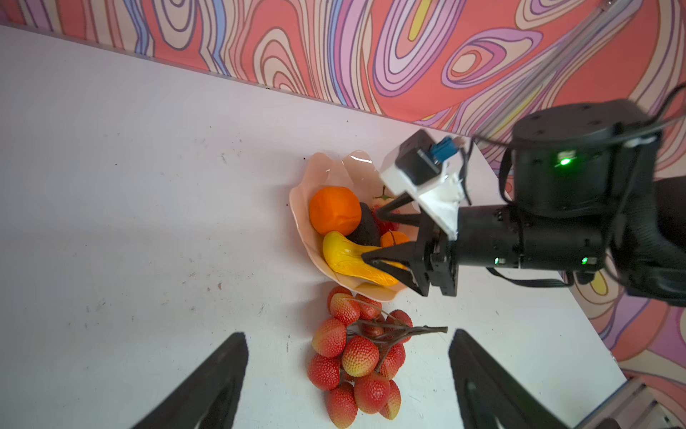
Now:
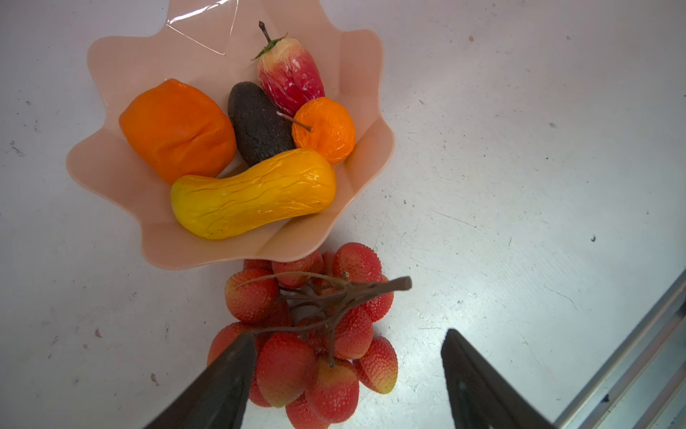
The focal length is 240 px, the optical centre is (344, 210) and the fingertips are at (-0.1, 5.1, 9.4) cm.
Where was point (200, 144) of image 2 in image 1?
[348, 222]
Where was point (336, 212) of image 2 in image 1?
[396, 291]
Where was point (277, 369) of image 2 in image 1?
[365, 349]
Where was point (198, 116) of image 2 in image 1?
[356, 210]
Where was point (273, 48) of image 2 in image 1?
[388, 200]
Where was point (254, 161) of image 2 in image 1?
[361, 242]
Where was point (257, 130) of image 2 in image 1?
[370, 230]
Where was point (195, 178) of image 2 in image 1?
[342, 235]
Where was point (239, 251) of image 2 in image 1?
[343, 283]
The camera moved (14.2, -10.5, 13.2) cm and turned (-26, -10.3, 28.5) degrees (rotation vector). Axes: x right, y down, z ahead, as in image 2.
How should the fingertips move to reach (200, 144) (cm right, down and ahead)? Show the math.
Match in image 1: (348, 222)
Lens distortion: small
With the camera's turn undone = (348, 222) rotated by (26, 10.3, -28.5) degrees = (370, 96)
Shift in x = 370 − 200 = 170 px
Pixels from centre = 370 − 344 = 26 px
Depth = (focal length × move right − pixels from centre × move ahead) ÷ shift = (240 × 14.2 − 26 × 13.2) ÷ 170 = (3408 − 343.2) ÷ 170 = 3064.8 ÷ 170 = 18.0 cm
Right of the camera ≈ -10.8 cm
Down from the camera ≈ -4.7 cm
Offset = (right, down, depth) − fingertips = (-10.8, -4.7, 18.0) − (-0.1, 5.1, 9.4) = (-10.7, -9.8, 8.6) cm
Would closing now pinch that exact spot? no
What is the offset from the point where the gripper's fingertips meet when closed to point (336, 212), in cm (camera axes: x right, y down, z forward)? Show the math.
Match in image 1: (396, 291)
Lens distortion: small
With the camera's turn undone = (396, 291) rotated by (26, 10.3, -28.5) degrees = (448, 138)
Shift in x = 448 − 336 = 112 px
Pixels from centre = 448 − 344 = 104 px
Depth = (focal length × move right − pixels from centre × move ahead) ÷ shift = (240 × 14.2 − 104 × 13.2) ÷ 112 = (3408 − 1372.8) ÷ 112 = 2035.2 ÷ 112 = 18.2 cm
Right of the camera = (x − centre x) × depth ÷ focal length = (336 − 344) × 18.2 ÷ 240 = -0.6 cm
Down from the camera = (y − centre y) × depth ÷ focal length = (212 − 210) × 18.2 ÷ 240 = 0.2 cm
Offset = (right, down, depth) − fingertips = (-0.6, 0.2, 18.2) − (-0.1, 5.1, 9.4) = (-0.5, -4.9, 8.8) cm
Would closing now pinch that exact spot? no
